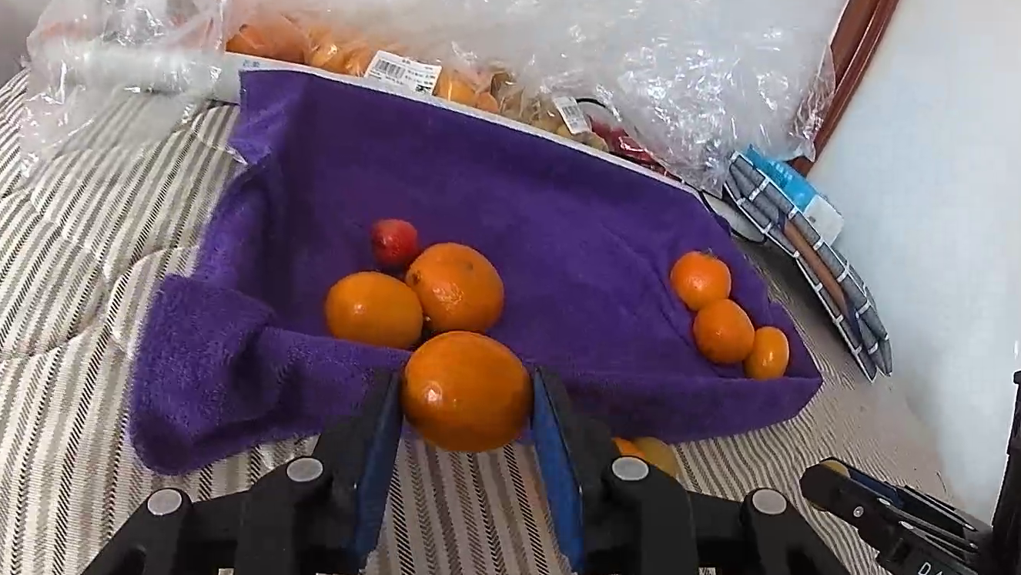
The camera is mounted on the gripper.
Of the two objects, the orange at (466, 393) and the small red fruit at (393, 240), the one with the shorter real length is the small red fruit.
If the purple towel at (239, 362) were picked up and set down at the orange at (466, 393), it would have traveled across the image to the right.
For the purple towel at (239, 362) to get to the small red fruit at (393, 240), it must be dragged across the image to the right.
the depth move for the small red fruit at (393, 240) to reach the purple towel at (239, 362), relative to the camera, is closer
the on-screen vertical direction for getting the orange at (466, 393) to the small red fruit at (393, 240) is up
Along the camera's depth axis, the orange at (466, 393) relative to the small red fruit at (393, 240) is closer.
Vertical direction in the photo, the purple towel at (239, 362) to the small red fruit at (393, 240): up.
